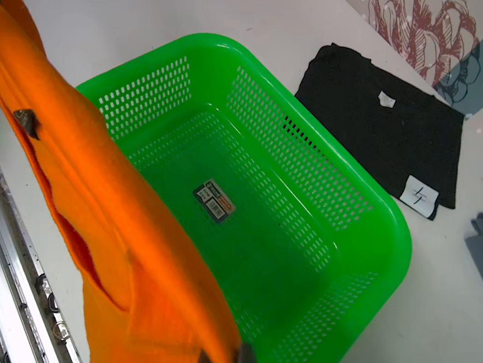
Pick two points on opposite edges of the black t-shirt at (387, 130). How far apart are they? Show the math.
Actual span ≈ 29.9 cm
Edges: (302, 81), (456, 171)
Apparent span = √((456 - 302)² + (171 - 81)²) = 178 px
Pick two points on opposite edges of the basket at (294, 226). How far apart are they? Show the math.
Actual span ≈ 38.1 cm
Edges: (172, 41), (354, 340)
Apparent span = √((354 - 172)² + (340 - 41)²) = 350 px
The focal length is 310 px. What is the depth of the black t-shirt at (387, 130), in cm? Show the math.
Depth = focal length × actual span / apparent span = 310 × 29.9 / 178 = 52.1 cm
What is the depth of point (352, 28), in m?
0.64
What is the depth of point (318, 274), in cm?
40.7
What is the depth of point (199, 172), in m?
0.44
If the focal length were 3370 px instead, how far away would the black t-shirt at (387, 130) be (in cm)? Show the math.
Depth = focal length × actual span / apparent span = 3370 × 29.9 / 178 = 566.1 cm
